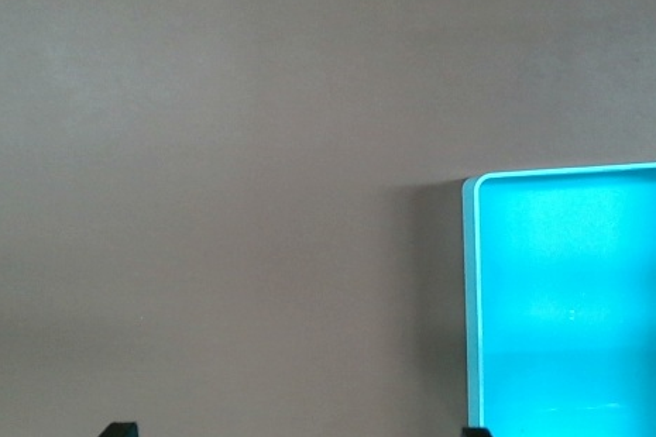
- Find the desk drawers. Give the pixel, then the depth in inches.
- not in view
- Point to the bin.
- (x=471, y=320)
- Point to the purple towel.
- not in frame
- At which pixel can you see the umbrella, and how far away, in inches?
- not found
